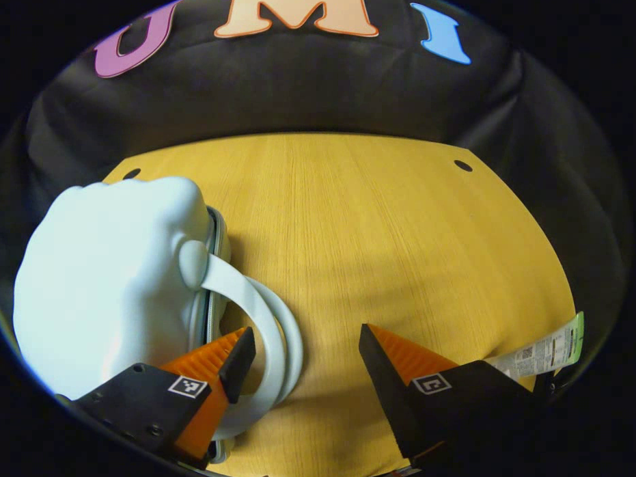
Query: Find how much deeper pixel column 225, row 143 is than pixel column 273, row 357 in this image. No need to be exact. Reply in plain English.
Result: Around 12 inches, I think.
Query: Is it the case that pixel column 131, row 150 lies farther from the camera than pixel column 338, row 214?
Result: Yes.
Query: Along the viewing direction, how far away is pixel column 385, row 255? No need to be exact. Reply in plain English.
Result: It's about 11 inches away.
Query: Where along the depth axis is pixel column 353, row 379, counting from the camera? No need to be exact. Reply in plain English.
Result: About 7 inches from the camera.
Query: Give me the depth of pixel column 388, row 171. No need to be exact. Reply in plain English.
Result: 16 inches from the camera.
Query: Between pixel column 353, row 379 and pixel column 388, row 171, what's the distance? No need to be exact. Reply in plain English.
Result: It's about 16 inches.
